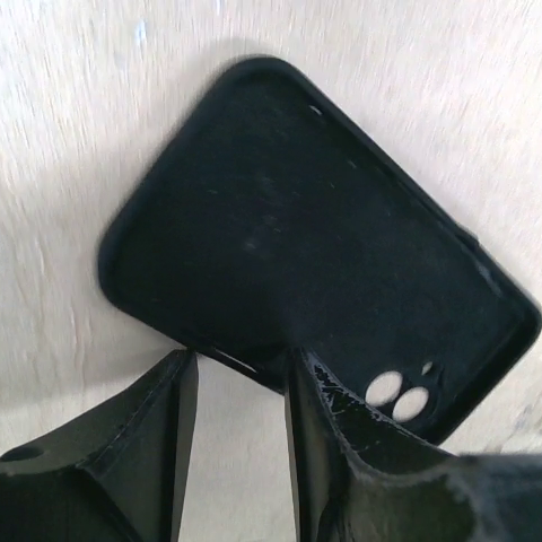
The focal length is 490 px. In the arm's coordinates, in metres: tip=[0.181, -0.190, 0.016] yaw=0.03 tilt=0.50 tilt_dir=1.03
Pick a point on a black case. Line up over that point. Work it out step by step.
Black case: pixel (282, 245)
Going straight down, the gripper lands at: (238, 347)
Gap right in the picture ~ 0.014 m
Gap up in the picture ~ 0.034 m
Picture right, in the arm's axes = (cos(yaw), sin(yaw)) = (cos(0.03), sin(0.03)) = (1.000, 0.030)
Picture up, in the arm's axes = (-sin(yaw), cos(yaw)) = (-0.030, 1.000)
Move = gap right * picture right + gap up * picture up = 0.014 * (1.000, 0.030) + 0.034 * (-0.030, 1.000) = (0.013, 0.034) m
Target = tip + move = (0.181, -0.190) + (0.013, 0.034) = (0.194, -0.156) m
Distance to move = sqrt(0.013**2 + 0.034**2) = 0.036 m
Lined up before moving (within 0.02 m)? 0.036 >= 0.02, so no
